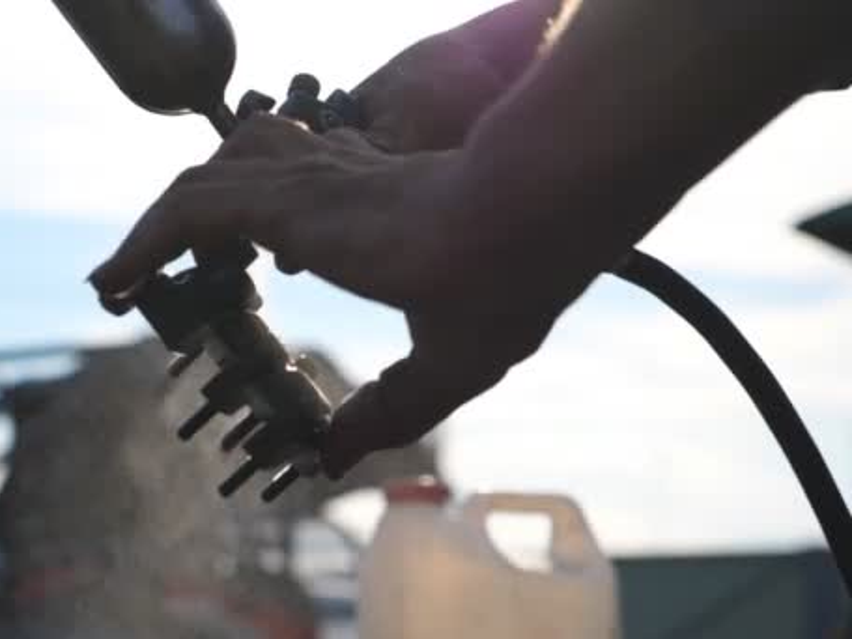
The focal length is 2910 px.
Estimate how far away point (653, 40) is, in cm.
77.4
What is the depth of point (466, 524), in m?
1.646
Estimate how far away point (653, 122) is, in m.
0.777
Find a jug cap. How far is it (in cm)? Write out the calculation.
Pixel: (417, 490)
Edge pixels: (383, 490), (451, 494)
Span in pixels = sqrt((451 - 383)^2 + (494 - 490)^2) = 68 px
Real span: about 3.8 cm
Depth = focal length * real span / span in pixels = 2910 * 3.8 / 68 = 162.6 cm
